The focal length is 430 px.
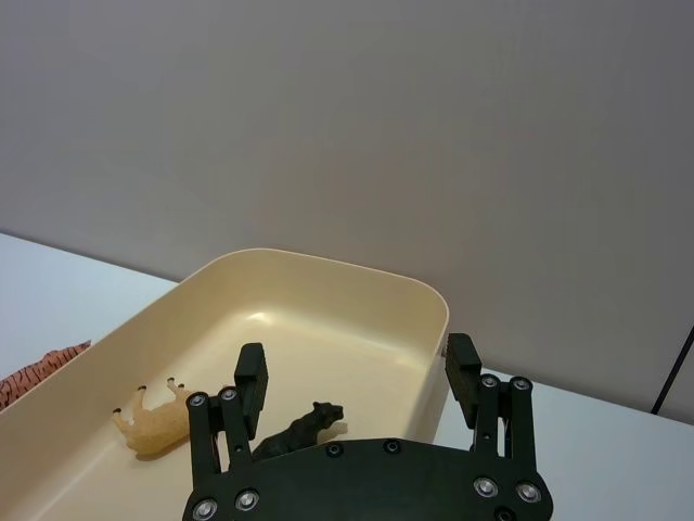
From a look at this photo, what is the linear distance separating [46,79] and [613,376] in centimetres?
65.2

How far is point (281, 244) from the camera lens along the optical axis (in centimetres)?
45.5

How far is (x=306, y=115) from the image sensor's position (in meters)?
0.370

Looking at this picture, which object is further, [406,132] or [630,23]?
[406,132]

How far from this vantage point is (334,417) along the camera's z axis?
13.80 inches

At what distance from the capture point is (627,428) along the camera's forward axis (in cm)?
35.4

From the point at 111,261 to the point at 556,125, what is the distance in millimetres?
569

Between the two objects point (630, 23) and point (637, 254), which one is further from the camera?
point (637, 254)

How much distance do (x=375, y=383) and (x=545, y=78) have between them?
0.285m

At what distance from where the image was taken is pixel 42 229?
0.621 m

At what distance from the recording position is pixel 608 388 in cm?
37.8

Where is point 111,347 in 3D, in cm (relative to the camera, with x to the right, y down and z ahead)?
(-19.8, 7.3, 35.1)

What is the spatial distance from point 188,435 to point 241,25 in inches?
13.57

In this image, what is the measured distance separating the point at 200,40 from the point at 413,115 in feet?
0.669

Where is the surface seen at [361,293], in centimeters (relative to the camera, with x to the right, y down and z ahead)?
(1.2, 3.3, 42.2)

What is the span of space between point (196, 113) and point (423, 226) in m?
0.245

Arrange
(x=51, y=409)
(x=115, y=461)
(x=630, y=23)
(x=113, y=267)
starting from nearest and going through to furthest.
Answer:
(x=630, y=23)
(x=51, y=409)
(x=115, y=461)
(x=113, y=267)

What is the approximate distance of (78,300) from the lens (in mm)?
526

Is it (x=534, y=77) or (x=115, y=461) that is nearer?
(x=534, y=77)

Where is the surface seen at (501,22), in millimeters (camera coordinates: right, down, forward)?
(101, -158, 281)

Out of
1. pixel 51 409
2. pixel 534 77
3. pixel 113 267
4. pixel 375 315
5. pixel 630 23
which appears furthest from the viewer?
pixel 113 267

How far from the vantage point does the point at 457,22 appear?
29.1 cm

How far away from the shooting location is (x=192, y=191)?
469 millimetres
